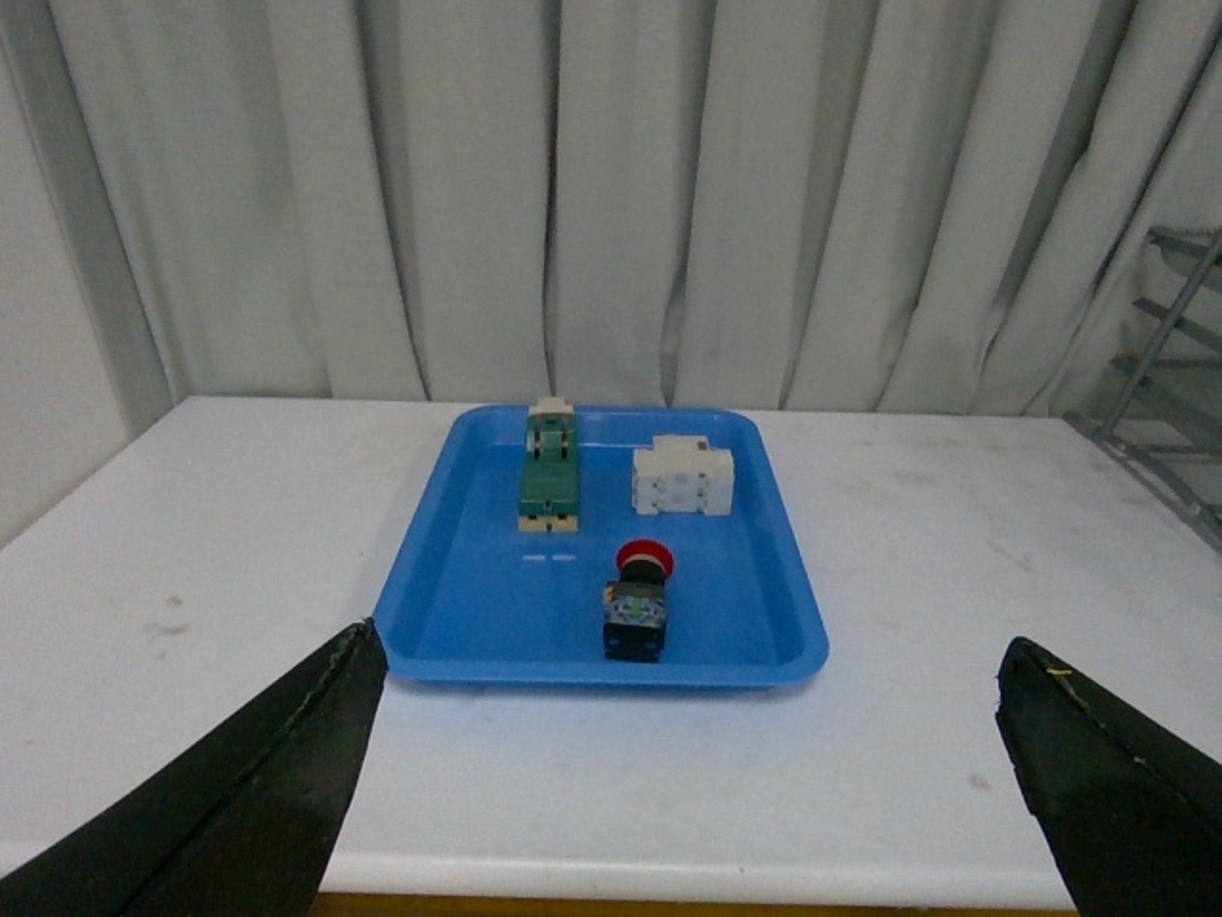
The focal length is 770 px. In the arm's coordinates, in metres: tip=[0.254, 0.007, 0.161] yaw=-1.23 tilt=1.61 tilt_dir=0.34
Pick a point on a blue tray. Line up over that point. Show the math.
Blue tray: at (485, 600)
Spot straight below the gripper: below the picture
Gap right in the picture ≈ -0.086 m
Gap up in the picture ≈ 0.323 m
Picture right, in the arm's axes = (cos(yaw), sin(yaw)) = (cos(-1.23), sin(-1.23)) = (0.334, -0.942)
Picture up, in the arm's axes = (-sin(yaw), cos(yaw)) = (0.942, 0.334)
Move = gap right × picture right + gap up × picture up = -0.086 × (0.334, -0.942) + 0.323 × (0.942, 0.334) = (0.276, 0.189) m
Target = tip + move = (0.254, 0.007) + (0.276, 0.189) = (0.530, 0.196) m
Length of the move = √(0.276² + 0.189²) = 0.335 m
Lined up before moving (within 0.02 m)? 0.335 ≥ 0.02, so no
